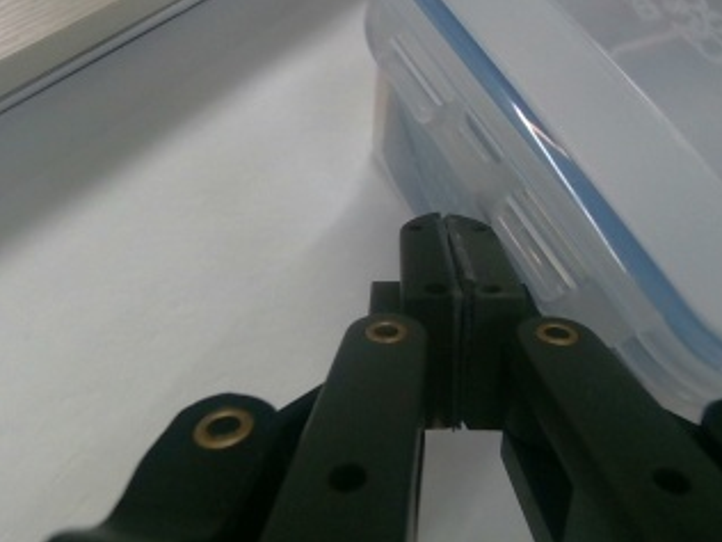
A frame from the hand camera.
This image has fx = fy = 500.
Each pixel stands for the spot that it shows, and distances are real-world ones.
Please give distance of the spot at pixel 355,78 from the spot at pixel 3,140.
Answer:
Close to 0.110 meters.
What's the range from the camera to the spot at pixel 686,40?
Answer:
Close to 0.192 meters.
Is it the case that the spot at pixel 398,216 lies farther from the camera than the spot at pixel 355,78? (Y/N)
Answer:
N.
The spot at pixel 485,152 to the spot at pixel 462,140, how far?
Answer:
Just about 0.008 meters.
